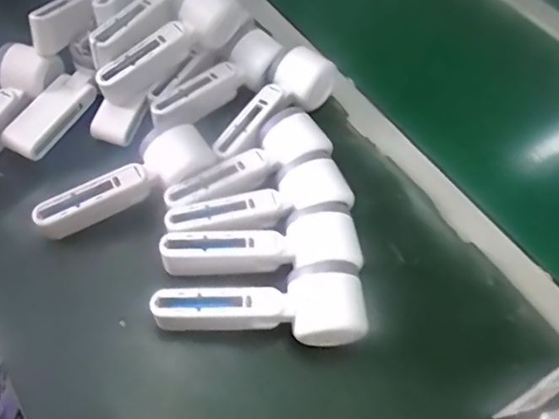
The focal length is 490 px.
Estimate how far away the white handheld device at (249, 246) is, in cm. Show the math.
Endpoints: (158, 246), (358, 241)
True size ≈ 17.2 cm
Size in pixels = sqrt((358 - 158)^2 + (246 - 241)^2) = 200 px
Distance from the camera = focal length * true size / size in pixels = 490 * 17.2 / 200 = 42.1 cm
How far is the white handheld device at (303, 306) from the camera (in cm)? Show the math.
Endpoints: (149, 309), (365, 309)
True size ≈ 17.1 cm
Size in pixels = 365 - 149 = 216 px
Distance from the camera = focal length * true size / size in pixels = 490 * 17.1 / 216 = 38.8 cm
